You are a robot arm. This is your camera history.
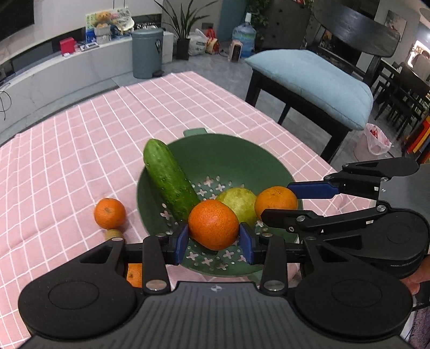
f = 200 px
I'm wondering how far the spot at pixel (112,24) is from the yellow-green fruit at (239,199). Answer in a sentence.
That's roughly 1795mm.
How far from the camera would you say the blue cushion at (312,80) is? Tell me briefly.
493mm or so.
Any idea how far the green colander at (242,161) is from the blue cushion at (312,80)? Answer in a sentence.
They're about 408mm apart.
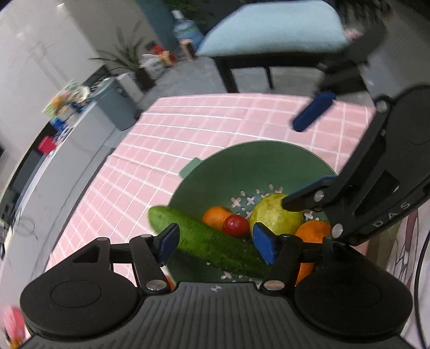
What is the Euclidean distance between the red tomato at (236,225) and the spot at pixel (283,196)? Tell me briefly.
Straight line: 56mm.
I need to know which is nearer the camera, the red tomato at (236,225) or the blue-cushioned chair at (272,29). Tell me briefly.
Going with the red tomato.
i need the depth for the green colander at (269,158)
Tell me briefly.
Roughly 223mm from the viewpoint.
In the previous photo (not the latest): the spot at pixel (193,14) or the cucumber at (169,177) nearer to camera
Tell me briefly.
The cucumber at (169,177), I think.
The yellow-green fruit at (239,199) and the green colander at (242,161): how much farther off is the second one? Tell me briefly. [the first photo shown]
Roughly 59mm farther from the camera.
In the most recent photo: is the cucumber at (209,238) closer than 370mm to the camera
yes
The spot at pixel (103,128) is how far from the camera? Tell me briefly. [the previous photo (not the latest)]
Estimated at 371mm.
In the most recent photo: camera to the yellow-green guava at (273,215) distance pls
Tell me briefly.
About 180mm from the camera.
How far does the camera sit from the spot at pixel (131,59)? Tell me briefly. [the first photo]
Roughly 1339mm from the viewpoint.
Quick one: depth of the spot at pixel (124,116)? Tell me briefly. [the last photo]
1371mm from the camera.
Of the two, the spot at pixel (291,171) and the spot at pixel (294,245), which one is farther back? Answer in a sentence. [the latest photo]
The spot at pixel (291,171) is further.
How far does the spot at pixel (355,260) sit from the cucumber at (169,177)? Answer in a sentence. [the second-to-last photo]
They're about 184mm apart.
